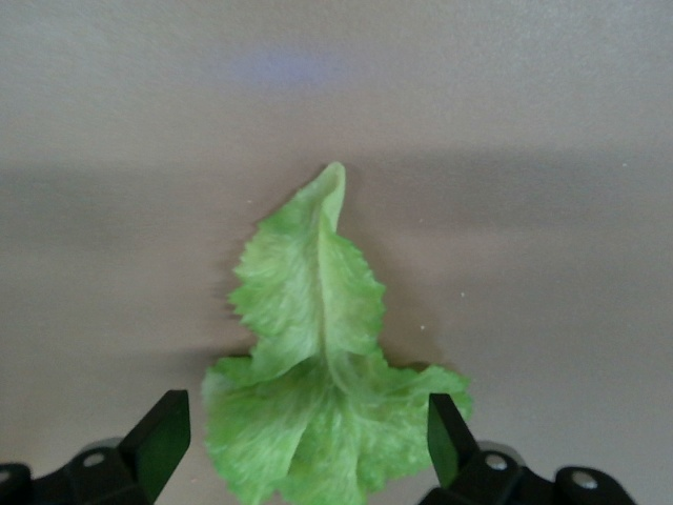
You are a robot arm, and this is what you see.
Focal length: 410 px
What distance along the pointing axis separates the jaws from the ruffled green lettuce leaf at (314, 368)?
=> approximately 16 millimetres
